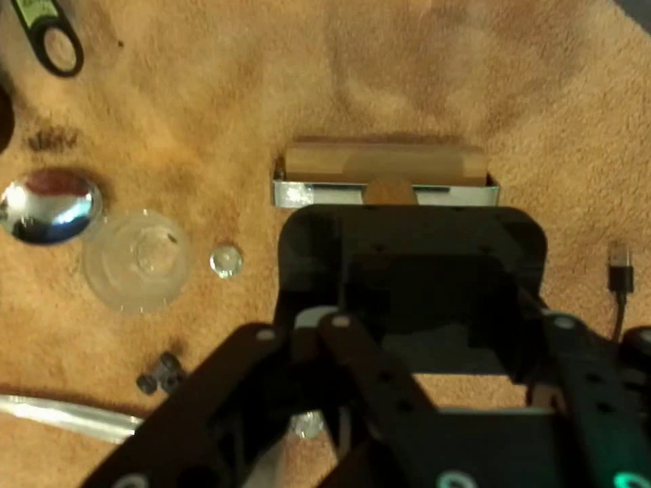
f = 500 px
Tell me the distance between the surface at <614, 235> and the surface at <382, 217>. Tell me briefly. Roughly 9.5 in.
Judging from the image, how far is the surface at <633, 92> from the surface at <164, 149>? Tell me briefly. They're about 12.1 in apart.
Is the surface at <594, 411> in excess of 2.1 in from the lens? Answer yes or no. Yes.
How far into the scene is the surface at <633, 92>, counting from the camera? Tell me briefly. Roughly 13.1 in from the viewpoint.
